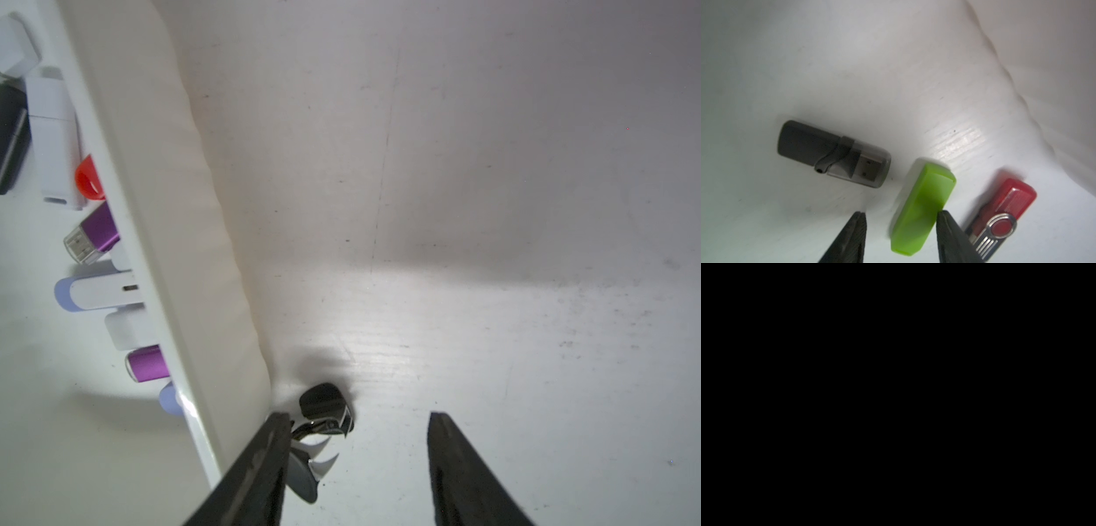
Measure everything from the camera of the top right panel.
Operator: the move, not forward, that aims the claw at the red swivel drive at (1008, 203)?
[A] right by 6.0 cm, then up by 0.7 cm
[B] left by 6.0 cm, then up by 0.7 cm
Robot: A
Operator: How far are the pincers' tips from the lime-green drive at (922, 210)?
[A] 2.5 cm
[B] 1.1 cm
Robot: B
Operator: The dark grey drive at (832, 153), relative to the gripper: left side or right side?
[A] left
[B] right
Robot: A
Operator: What's the distance from my viewpoint to the red swivel drive at (1008, 203)?
[A] 15.5 cm
[B] 5.9 cm
[C] 25.1 cm
[D] 9.6 cm
Robot: D
